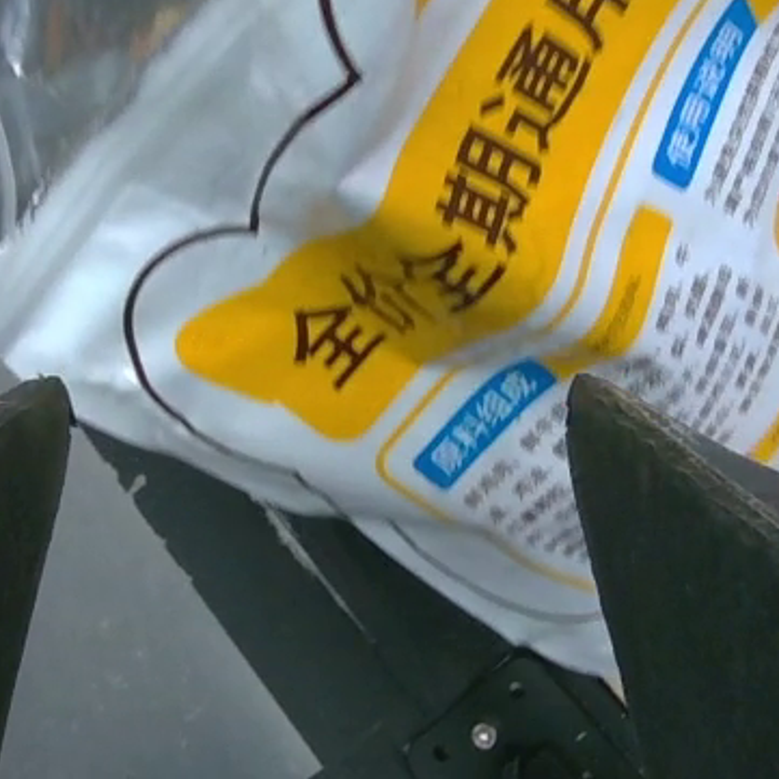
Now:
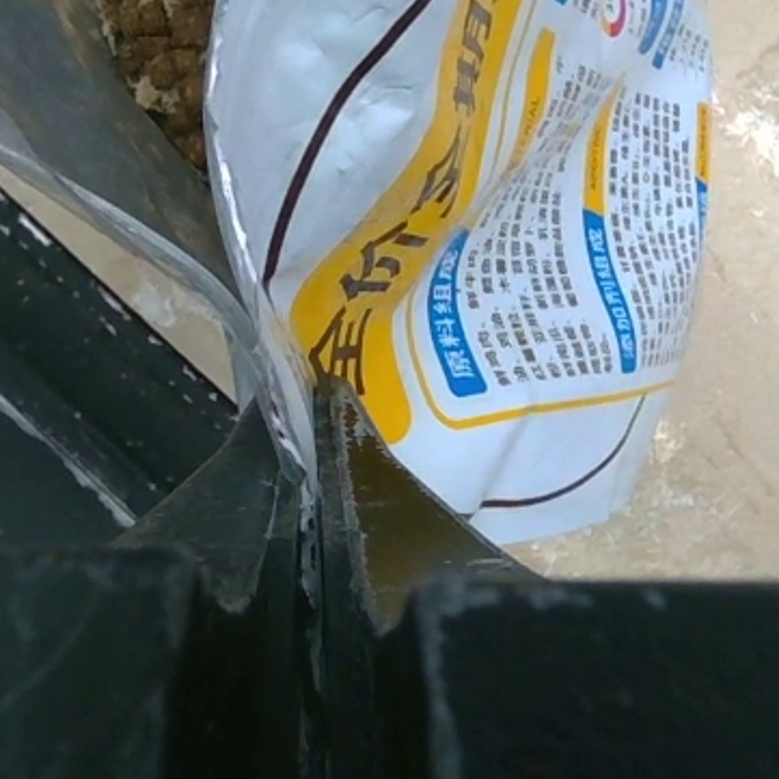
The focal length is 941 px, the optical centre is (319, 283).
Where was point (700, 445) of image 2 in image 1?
out of view
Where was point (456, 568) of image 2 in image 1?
on the gripper
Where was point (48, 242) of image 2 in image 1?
hidden
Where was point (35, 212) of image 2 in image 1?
hidden
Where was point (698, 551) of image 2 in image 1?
out of view
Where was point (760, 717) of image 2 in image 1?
on the gripper
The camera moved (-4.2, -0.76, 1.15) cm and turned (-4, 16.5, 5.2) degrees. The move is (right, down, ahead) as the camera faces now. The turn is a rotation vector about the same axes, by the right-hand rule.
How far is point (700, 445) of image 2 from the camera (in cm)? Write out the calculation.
Match in image 1: out of view, so can't triangulate
Depth: about 38.2 cm
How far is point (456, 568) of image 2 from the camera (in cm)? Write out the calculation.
Match in image 1: it moves with the camera, so can't triangulate
Depth: about 7.7 cm
